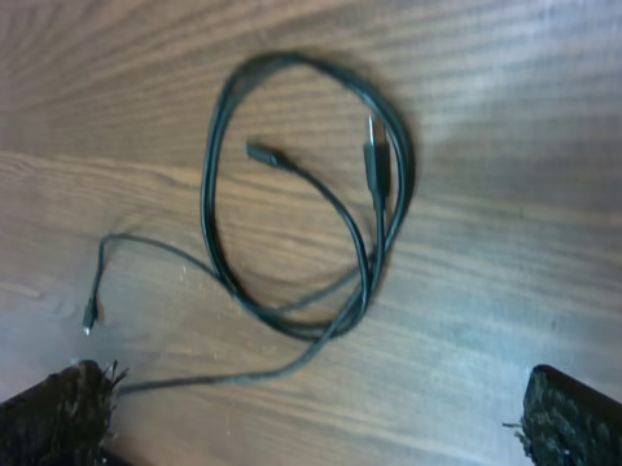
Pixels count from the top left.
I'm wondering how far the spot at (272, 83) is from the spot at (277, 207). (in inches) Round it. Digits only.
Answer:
3
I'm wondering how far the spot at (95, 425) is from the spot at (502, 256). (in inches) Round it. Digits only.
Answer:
8
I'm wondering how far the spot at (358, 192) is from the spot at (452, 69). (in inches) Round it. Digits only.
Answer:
3
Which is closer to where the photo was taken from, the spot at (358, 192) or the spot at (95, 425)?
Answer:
spot at (95, 425)
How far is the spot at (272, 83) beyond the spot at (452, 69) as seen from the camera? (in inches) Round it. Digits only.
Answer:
2
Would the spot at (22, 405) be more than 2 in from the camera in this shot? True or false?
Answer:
True.
